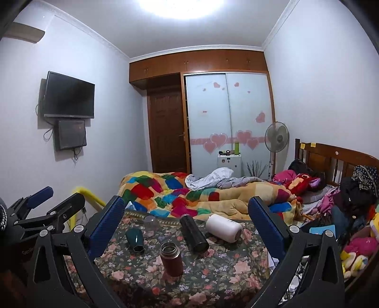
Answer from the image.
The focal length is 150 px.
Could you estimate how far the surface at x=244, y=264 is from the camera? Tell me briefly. I'd say 13.9 inches.
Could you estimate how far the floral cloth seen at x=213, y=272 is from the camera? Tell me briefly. I'd say 13.6 inches.
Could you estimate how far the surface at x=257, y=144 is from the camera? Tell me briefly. I'd say 87.5 inches.
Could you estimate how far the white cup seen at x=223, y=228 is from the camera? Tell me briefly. I'd say 18.7 inches.
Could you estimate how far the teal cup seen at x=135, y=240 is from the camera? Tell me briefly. I'd say 18.2 inches.
